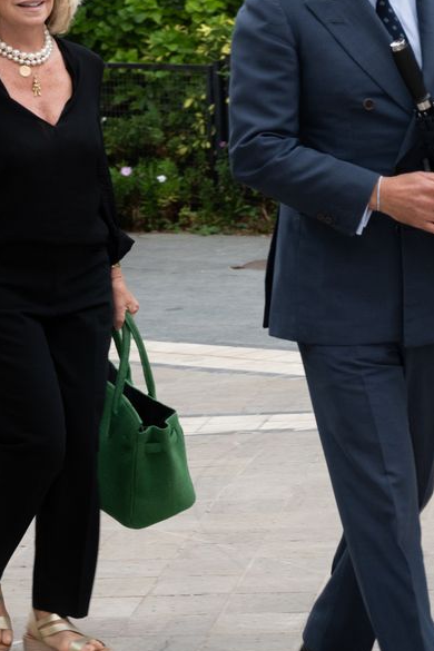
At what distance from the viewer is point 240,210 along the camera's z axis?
13.5 meters

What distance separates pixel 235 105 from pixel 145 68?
10.1 m

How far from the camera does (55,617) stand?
4983 millimetres

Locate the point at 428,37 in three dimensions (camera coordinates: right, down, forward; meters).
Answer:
(0.45, -0.61, 4.00)

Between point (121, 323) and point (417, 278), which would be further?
point (121, 323)

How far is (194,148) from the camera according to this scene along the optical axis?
1368 cm

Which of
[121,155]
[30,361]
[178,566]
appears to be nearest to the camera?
[30,361]

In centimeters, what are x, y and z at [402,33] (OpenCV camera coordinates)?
(39, -61, 398)

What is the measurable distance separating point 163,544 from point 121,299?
4.23 ft

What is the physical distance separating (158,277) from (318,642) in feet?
24.5

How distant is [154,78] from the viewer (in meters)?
13.8

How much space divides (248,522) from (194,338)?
3.59m

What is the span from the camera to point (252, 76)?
155 inches

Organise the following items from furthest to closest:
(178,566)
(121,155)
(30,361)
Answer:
(121,155)
(178,566)
(30,361)

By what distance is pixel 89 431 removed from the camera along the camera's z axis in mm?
4892

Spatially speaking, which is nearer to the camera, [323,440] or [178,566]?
[323,440]

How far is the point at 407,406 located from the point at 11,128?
4.33 ft

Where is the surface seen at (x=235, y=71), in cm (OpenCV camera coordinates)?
(4, -53, 398)

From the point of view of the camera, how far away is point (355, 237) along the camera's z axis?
4.00m

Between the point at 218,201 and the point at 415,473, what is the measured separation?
9.63 meters

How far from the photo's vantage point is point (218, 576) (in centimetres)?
569

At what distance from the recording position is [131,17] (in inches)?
568
